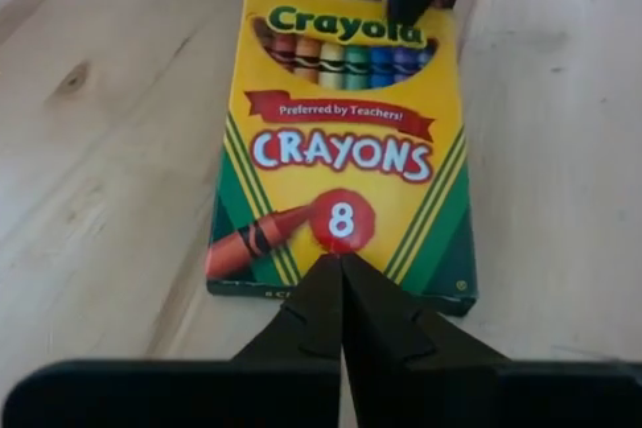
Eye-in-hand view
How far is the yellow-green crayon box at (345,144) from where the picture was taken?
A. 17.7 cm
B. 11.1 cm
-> B
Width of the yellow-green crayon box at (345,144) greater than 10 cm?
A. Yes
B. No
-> B
